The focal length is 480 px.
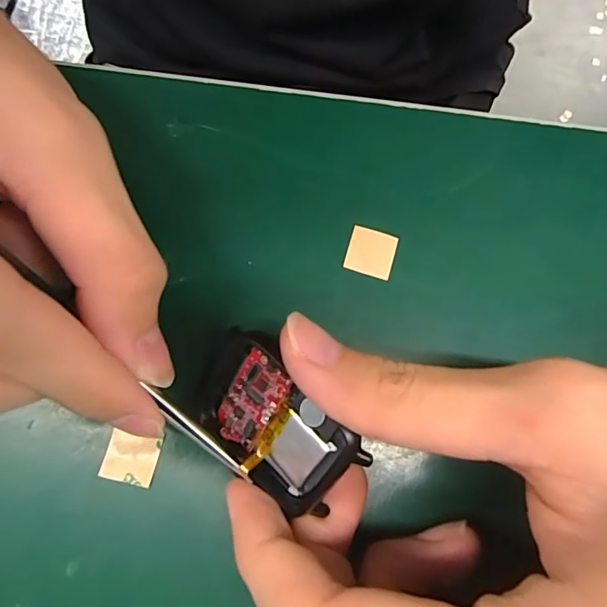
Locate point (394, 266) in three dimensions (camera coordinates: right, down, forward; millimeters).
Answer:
(30, -12, 157)

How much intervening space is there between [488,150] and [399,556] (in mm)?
134

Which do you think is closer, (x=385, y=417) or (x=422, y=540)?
(x=385, y=417)

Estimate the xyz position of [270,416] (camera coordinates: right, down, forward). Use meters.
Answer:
(-0.009, 0.030, 0.131)

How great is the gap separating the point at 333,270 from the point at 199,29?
0.947 ft

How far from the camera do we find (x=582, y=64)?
40.57 inches

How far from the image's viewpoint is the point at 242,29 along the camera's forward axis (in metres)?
0.333

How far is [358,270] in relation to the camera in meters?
0.157

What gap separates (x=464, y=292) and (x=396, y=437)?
0.067 m

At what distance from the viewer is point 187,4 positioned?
1.106 feet

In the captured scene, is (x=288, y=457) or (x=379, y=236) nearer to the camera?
(x=288, y=457)

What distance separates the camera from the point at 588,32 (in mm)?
1038

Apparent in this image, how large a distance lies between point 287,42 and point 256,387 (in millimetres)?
292

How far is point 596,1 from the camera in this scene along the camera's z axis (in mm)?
1056

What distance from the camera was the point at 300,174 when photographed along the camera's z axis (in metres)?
0.167

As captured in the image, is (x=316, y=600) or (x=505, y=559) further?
(x=505, y=559)

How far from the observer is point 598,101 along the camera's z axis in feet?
3.353

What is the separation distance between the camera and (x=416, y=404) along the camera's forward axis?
0.353ft

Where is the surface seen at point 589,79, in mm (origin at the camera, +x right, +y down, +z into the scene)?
(632, -495, 1026)

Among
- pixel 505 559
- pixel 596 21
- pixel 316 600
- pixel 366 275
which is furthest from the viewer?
pixel 596 21

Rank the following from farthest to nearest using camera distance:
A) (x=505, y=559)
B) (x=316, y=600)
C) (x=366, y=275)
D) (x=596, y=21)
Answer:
(x=596, y=21) > (x=366, y=275) > (x=505, y=559) > (x=316, y=600)

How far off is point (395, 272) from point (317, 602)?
0.310ft
